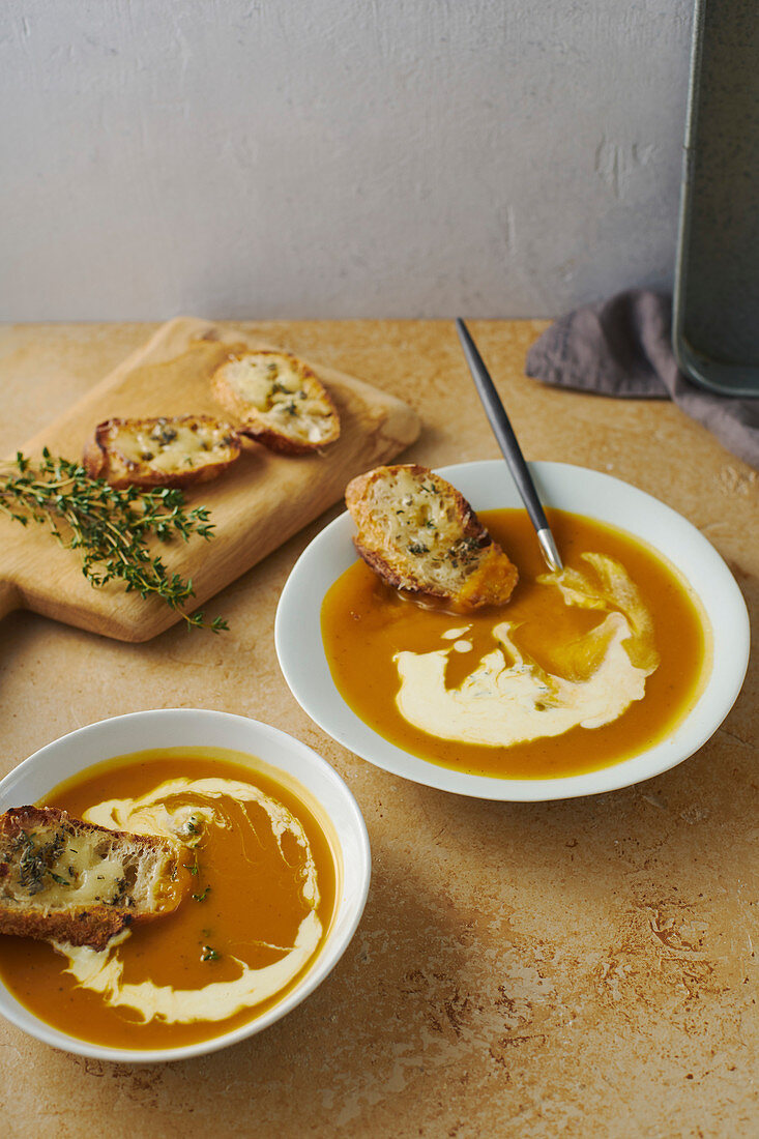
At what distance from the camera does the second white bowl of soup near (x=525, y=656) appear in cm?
67.4 centimetres
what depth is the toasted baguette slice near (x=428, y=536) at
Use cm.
71.5 centimetres
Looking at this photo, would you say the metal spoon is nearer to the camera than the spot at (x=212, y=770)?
No
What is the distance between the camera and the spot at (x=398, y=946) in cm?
61.1 centimetres
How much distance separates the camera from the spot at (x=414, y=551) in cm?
70.7 centimetres
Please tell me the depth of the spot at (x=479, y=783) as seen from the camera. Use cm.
61.5 centimetres
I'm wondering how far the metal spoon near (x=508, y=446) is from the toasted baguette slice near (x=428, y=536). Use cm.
7.1 centimetres
